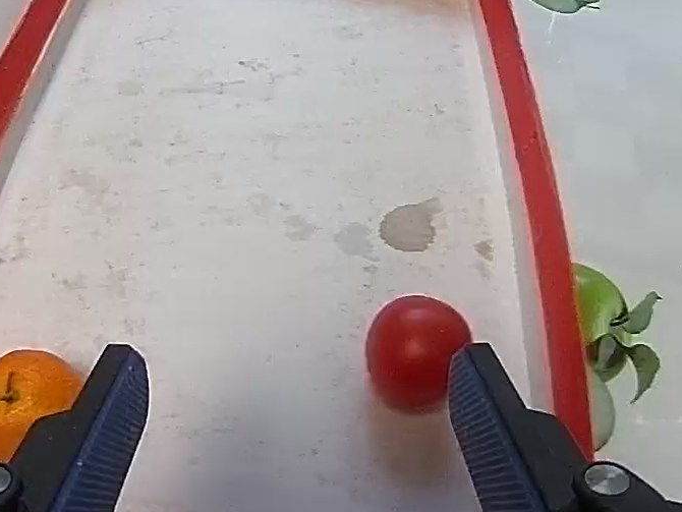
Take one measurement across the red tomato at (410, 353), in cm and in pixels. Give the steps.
Real size ≈ 3.3 cm
Endpoints: (386, 405), (436, 300)
Size in the image = √((436 - 386)² + (405 - 300)²) = 116 px
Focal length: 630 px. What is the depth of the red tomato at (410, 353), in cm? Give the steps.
Depth = focal length · real size / size in the image = 630 · 3.3 / 116 = 17.9 cm
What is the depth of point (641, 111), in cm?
27.2
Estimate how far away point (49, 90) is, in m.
0.251
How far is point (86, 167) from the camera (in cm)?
22.8
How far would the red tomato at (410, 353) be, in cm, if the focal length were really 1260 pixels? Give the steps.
Depth = focal length · real size / size in the image = 1260 · 3.3 / 116 = 35.8 cm
